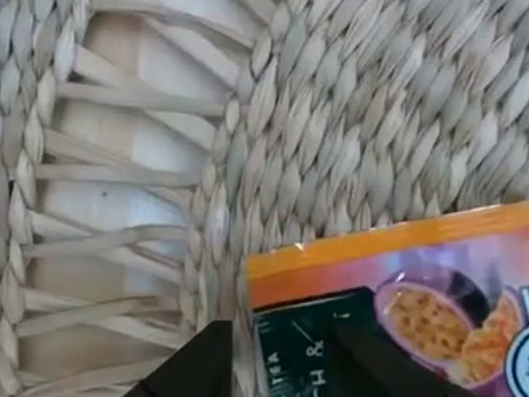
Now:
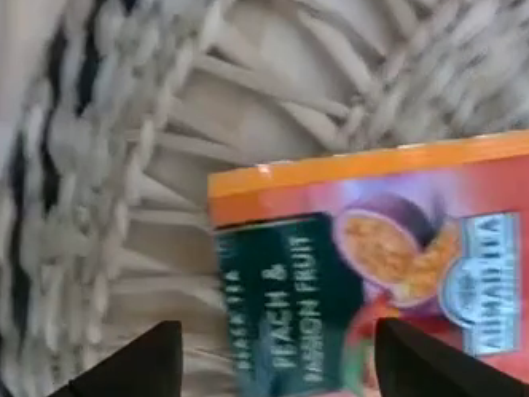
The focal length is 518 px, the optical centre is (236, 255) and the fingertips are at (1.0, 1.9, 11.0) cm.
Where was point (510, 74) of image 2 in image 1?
[385, 35]
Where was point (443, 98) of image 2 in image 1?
[320, 73]
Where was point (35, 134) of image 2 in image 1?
out of view
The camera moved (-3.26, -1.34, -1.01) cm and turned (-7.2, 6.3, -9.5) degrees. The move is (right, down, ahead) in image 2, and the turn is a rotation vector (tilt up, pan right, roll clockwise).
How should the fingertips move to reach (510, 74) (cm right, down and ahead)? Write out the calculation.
Same point in image 1: (385, 35)
Lens distortion: small
Corrected for the turn = (385, 35) rotated by (7.2, -6.3, 9.5) degrees = (373, -14)
Shift in x = 373 - 510 = -137 px
Pixels from centre = 373 - 236 = 137 px
Depth = (focal length * move right - pixels from centre * move ahead) / shift = (518 * (-3.26) - 137 * (-1.01)) / (-137) = (-1688.68 - (-138.37)) / (-137) = -1550.31 / (-137) = 11.3 cm
Right of the camera = (x - centre x) * depth / focal length = (510 - 236) * 11.3 / 518 = 6.0 cm
Down from the camera = (y - centre y) * depth / focal length = (74 - 255) * 11.3 / 518 = -3.9 cm
From the fingertips = (right, down, depth) - fingertips = (6.0, -3.9, 11.3) - (1.0, 1.9, 11.0) = (5.0, -5.8, 0.3) cm
Is that point where the fingertips would close? no
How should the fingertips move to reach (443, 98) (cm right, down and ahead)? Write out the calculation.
Same point in image 1: (320, 73)
Lens distortion: small
Corrected for the turn = (320, 73) rotated by (7.2, -6.3, 9.5) degrees = (301, 12)
Shift in x = 301 - 443 = -142 px
Pixels from centre = 301 - 236 = 65 px
Depth = (focal length * move right - pixels from centre * move ahead) / shift = (518 * (-3.26) - 65 * (-1.01)) / (-142) = (-1688.68 - (-65.65)) / (-142) = -1623.03 / (-142) = 11.4 cm
Right of the camera = (x - centre x) * depth / focal length = (443 - 236) * 11.4 / 518 = 4.6 cm
Down from the camera = (y - centre y) * depth / focal length = (98 - 255) * 11.4 / 518 = -3.5 cm
From the fingertips = (right, down, depth) - fingertips = (4.6, -3.5, 11.4) - (1.0, 1.9, 11.0) = (3.6, -5.4, 0.4) cm
Is that point where the fingertips would close? no
